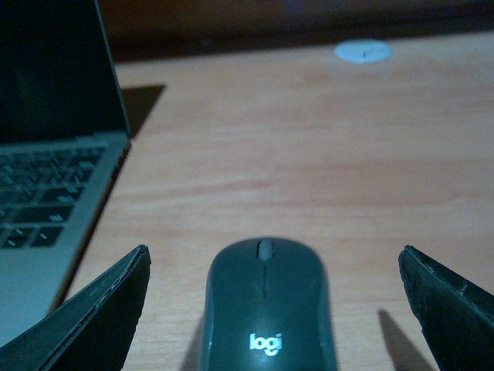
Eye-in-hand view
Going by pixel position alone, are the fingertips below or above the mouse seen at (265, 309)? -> above
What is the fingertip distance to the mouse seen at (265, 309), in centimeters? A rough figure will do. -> 2 cm
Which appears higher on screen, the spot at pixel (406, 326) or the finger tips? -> the finger tips
